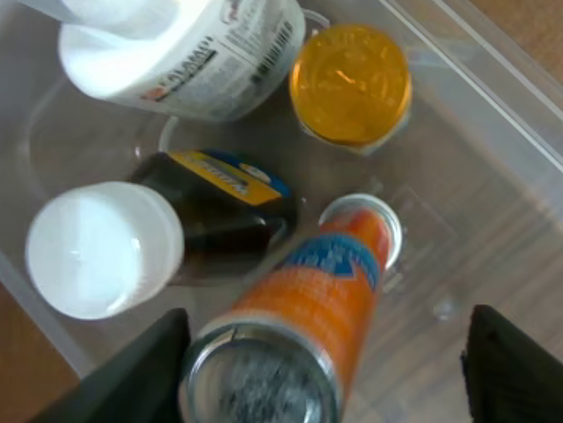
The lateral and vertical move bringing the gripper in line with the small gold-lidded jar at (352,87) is 0.7cm to the right and 1.8cm up.
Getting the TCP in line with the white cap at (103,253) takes 5.1cm to the left and 0.1cm up.
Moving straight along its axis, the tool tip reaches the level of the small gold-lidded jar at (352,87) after 8.8cm.
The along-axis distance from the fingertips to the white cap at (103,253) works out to 2.3cm.
